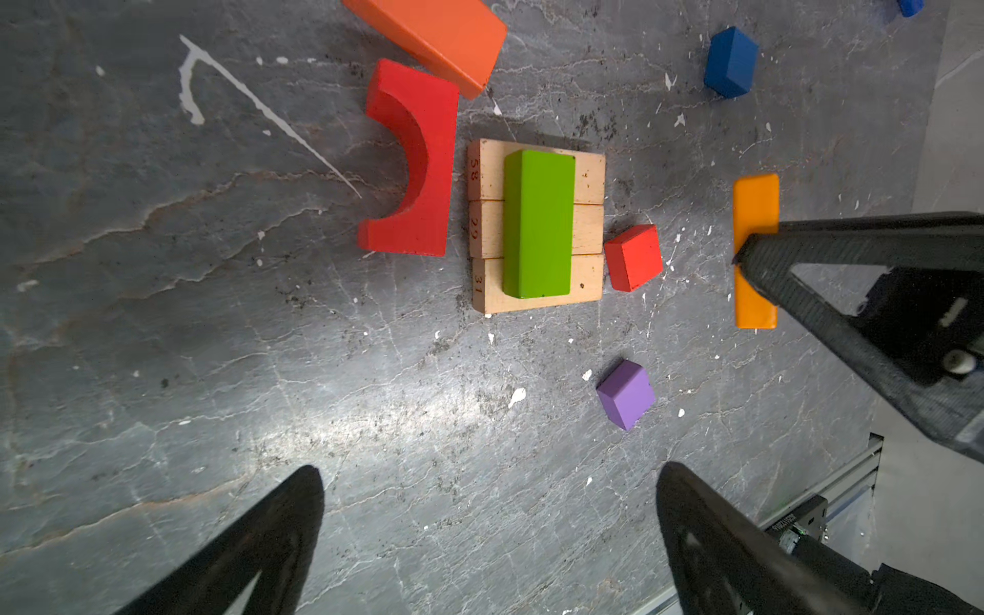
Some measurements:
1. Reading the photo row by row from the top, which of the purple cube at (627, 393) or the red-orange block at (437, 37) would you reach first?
The red-orange block
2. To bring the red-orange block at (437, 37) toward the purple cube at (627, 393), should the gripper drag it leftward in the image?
No
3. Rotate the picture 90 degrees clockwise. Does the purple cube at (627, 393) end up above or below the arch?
Below
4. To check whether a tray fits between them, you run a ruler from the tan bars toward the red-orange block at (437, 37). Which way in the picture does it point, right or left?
Left
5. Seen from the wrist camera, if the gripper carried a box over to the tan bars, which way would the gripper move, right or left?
Right
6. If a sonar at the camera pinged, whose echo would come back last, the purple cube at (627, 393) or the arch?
The purple cube
